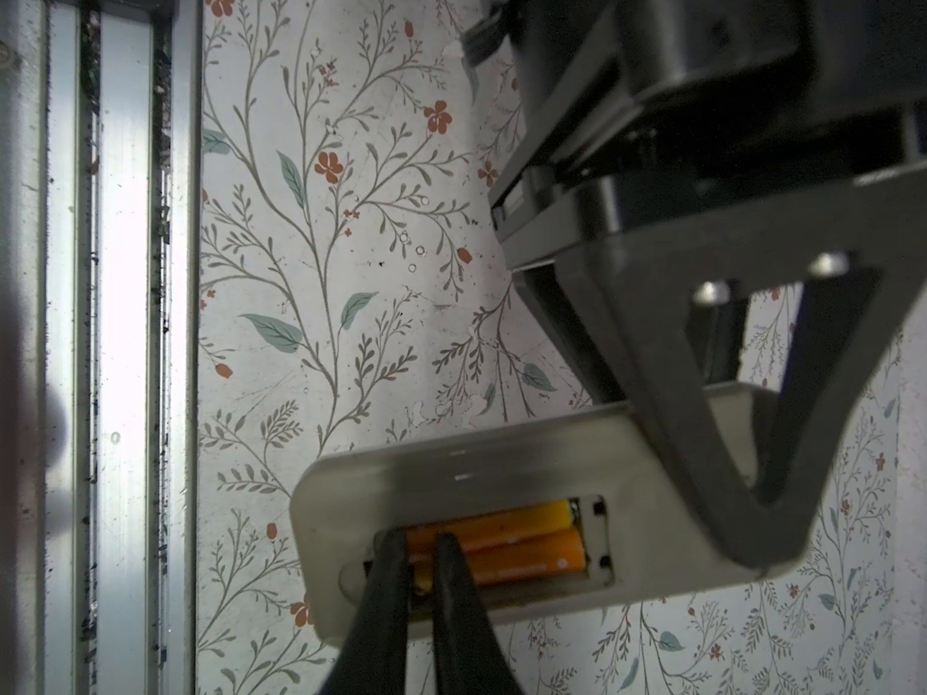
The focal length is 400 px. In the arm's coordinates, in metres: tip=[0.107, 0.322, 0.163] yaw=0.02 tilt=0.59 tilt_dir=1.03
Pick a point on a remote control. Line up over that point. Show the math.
Remote control: at (472, 476)
Where the gripper would land: (415, 554)
Gap right in the image ≈ 0.013 m
Gap up in the image ≈ 0.018 m
Image right, in the arm's axes = (cos(yaw), sin(yaw)) = (cos(0.02), sin(0.02)) = (1.000, 0.020)
Image up, in the arm's axes = (-sin(yaw), cos(yaw)) = (-0.020, 1.000)
Move = gap right · image right + gap up · image up = 0.013 · (1.000, 0.020) + 0.018 · (-0.020, 1.000) = (0.013, 0.018) m
New position = tip + move = (0.107, 0.322) + (0.013, 0.018) = (0.120, 0.340) m
Distance to move = √(0.013² + 0.018²) = 0.022 m
Lined up before the move (within 0.02 m)? 0.022 ≥ 0.02, so no
